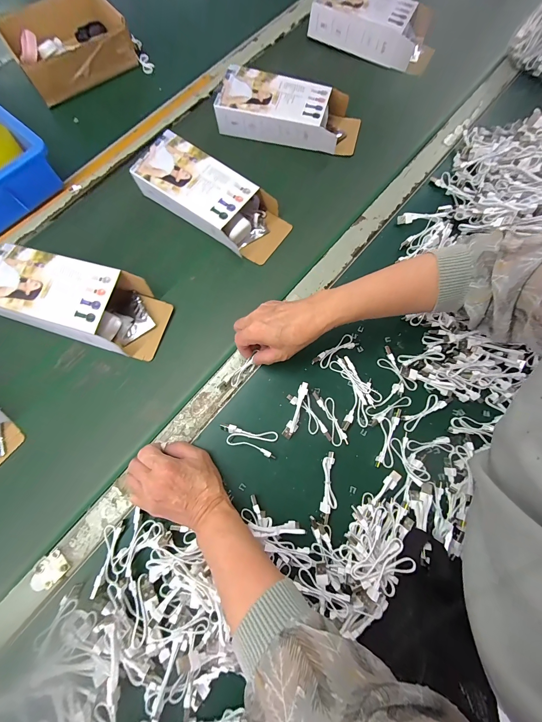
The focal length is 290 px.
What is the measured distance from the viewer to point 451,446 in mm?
382

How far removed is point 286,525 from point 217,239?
0.44 m

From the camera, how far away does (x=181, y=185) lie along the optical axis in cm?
45.0

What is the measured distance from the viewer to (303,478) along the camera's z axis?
378 mm

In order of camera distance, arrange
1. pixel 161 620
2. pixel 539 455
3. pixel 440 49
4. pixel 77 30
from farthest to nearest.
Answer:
pixel 440 49 → pixel 77 30 → pixel 161 620 → pixel 539 455

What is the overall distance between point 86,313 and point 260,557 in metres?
0.37

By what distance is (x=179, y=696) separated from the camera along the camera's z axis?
294 mm

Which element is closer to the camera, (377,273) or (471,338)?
(377,273)

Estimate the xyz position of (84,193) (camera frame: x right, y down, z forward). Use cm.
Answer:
(-33.2, -29.8, 51.3)

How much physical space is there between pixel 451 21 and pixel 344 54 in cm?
44.2

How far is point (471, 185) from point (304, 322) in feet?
1.35

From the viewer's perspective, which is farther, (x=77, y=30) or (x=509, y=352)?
(x=77, y=30)

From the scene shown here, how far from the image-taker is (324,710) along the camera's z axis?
0.552 feet

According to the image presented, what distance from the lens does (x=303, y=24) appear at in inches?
23.95

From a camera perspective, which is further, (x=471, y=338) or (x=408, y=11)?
(x=408, y=11)

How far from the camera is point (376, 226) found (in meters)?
0.48

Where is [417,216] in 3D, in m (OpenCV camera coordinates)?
(0.236, -0.233, 0.464)

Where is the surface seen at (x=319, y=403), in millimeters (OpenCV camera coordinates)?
(66, 57, 392)

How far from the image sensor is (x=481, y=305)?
30.7 centimetres

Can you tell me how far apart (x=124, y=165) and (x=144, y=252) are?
0.17 m

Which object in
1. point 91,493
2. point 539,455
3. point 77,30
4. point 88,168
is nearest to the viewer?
point 539,455

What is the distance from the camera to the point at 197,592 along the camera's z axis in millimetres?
309

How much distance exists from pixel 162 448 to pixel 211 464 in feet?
0.23
